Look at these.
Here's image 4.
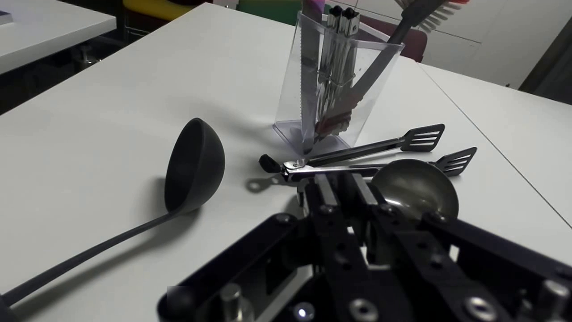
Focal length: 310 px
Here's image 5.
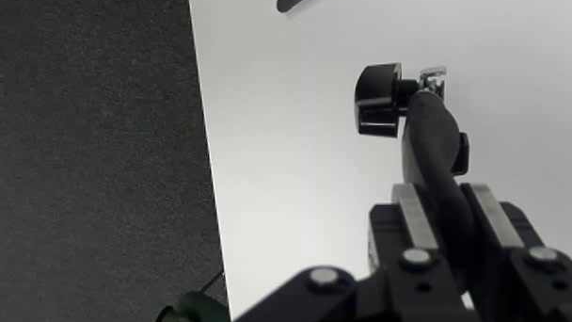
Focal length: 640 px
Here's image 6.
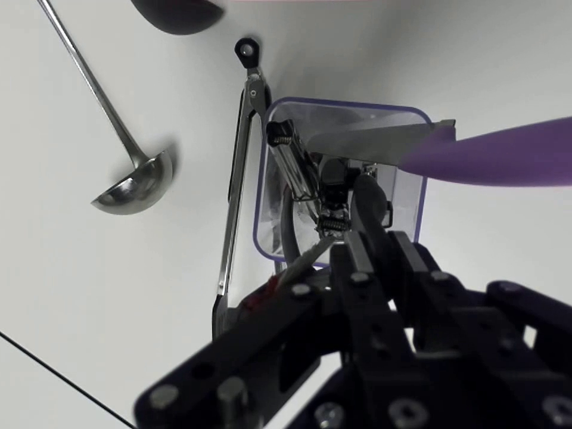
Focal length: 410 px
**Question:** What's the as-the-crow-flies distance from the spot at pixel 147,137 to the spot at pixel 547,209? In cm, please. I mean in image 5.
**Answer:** Roughly 168.4 centimetres

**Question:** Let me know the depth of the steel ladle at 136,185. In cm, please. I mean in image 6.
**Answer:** Roughly 39.2 centimetres

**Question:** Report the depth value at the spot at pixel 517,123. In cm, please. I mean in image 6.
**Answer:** Roughly 38.7 centimetres

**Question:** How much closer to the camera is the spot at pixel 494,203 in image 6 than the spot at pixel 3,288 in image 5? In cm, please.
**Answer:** 293.4 centimetres

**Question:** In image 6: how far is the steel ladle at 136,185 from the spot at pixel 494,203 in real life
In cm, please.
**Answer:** Roughly 34.8 centimetres

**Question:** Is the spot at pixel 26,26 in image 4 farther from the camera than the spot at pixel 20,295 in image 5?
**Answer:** No

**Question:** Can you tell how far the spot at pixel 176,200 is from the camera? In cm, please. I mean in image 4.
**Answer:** Roughly 28.4 centimetres

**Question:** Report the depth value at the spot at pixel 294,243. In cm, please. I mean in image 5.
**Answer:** Roughly 53.9 centimetres

